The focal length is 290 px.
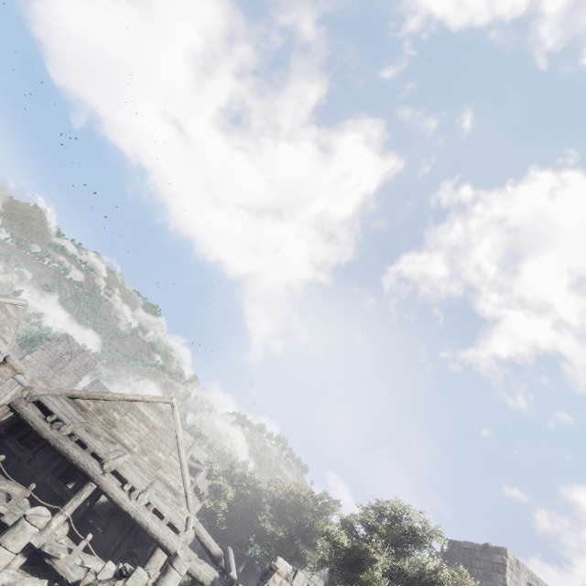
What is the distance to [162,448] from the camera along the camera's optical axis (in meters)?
14.5

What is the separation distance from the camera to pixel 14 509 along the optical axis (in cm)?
994

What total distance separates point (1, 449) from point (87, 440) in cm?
379

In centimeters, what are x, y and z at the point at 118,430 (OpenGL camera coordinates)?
(-850, -671, -1427)

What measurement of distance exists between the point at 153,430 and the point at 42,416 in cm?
470

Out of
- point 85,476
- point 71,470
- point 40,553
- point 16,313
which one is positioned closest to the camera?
point 40,553

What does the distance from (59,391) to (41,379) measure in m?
31.0

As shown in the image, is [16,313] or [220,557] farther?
[16,313]

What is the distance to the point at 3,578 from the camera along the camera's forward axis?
7.78 m

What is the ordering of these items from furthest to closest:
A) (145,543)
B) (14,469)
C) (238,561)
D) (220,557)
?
(238,561)
(145,543)
(220,557)
(14,469)

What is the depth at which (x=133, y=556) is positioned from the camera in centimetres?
1563

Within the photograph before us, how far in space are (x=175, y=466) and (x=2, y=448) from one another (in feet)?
22.9

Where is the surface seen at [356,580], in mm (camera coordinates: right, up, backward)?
(2516, -11387, -11586)

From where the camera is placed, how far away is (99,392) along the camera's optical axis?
14.7 metres

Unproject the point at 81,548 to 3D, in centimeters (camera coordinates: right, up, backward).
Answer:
(-730, -882, -1009)

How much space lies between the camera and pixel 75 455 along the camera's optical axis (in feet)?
36.9

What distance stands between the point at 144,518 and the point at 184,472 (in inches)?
123

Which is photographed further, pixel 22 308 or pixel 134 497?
pixel 22 308

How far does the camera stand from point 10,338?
1059 inches

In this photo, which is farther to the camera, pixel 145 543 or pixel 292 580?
pixel 145 543

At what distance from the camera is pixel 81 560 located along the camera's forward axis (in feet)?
33.7

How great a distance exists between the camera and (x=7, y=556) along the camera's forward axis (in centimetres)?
640

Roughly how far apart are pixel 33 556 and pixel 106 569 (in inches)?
173
